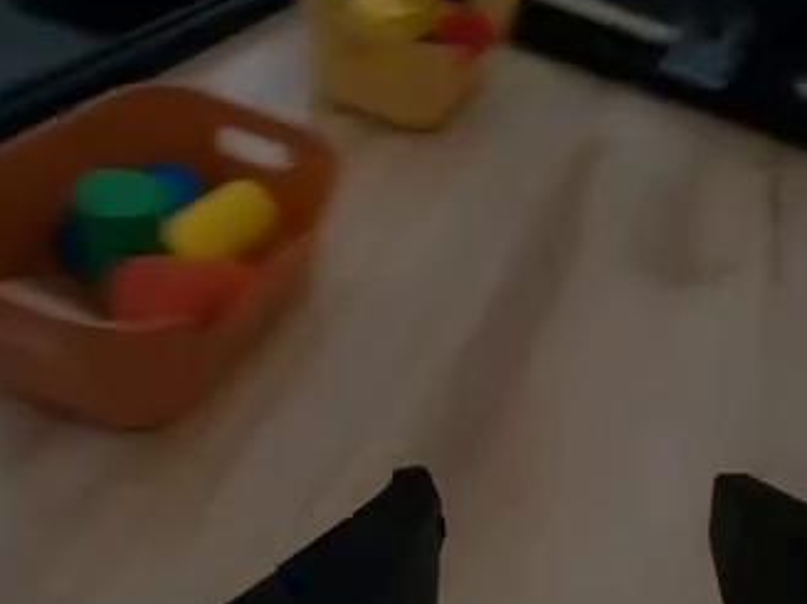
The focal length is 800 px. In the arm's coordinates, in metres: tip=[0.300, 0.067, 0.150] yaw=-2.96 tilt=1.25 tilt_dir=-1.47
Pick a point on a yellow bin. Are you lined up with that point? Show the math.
Yellow bin: at (393, 77)
Spot straight below the gripper: below the picture
Gap right in the picture ≈ -0.064 m
Gap up in the picture ≈ 0.411 m
Picture right, in the arm's axes = (cos(yaw), sin(yaw)) = (cos(-2.96), sin(-2.96)) = (-0.984, -0.181)
Picture up, in the arm's axes = (-sin(yaw), cos(yaw)) = (0.181, -0.984)
Move = gap right × picture right + gap up × picture up = -0.064 × (-0.984, -0.181) + 0.411 × (0.181, -0.984) = (0.137, -0.393) m
Goal = tip + move = (0.300, 0.067) + (0.137, -0.393) = (0.437, -0.326) m
Distance to move = √(0.137² + (-0.393)²) = 0.416 m
Lined up (within 0.02 m)? 0.416 ≥ 0.02, so no
